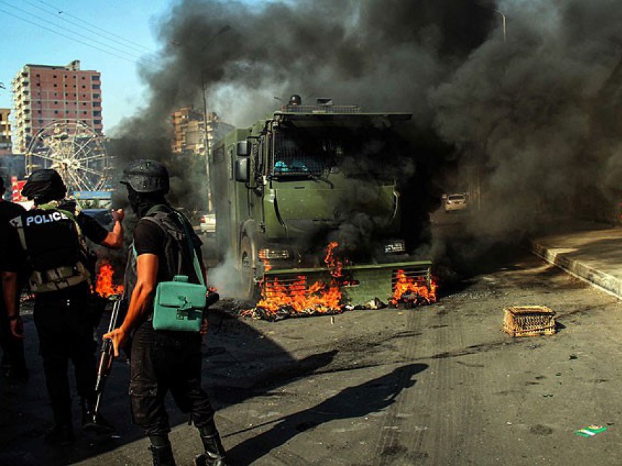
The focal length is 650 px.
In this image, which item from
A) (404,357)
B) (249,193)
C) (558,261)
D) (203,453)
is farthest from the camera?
(558,261)

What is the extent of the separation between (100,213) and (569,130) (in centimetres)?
1305

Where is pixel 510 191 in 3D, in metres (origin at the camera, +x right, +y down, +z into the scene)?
(4.85, -1.00, 15.71)

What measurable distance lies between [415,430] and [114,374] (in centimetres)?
313

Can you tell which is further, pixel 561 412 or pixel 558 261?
pixel 558 261

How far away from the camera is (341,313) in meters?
8.78

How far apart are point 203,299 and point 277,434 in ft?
4.57

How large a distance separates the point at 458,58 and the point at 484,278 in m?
5.68

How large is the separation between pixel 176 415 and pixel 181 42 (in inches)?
720

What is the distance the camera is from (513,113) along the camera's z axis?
1205 centimetres

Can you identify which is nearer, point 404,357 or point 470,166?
point 404,357

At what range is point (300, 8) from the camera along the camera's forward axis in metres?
17.6

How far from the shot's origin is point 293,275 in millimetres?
8624

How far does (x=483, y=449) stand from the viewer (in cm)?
398

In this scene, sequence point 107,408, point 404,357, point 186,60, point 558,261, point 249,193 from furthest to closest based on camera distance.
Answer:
point 186,60, point 558,261, point 249,193, point 404,357, point 107,408

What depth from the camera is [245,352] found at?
7016 millimetres

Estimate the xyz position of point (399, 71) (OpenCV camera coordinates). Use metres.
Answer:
(1.90, -3.48, 13.91)

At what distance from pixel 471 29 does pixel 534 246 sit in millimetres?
5481

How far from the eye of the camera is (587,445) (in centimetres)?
398

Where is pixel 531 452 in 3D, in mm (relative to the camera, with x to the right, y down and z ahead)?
(1334, 1328, 3910)

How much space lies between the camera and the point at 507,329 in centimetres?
702

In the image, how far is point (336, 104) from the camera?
14566 mm

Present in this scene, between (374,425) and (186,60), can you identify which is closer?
(374,425)
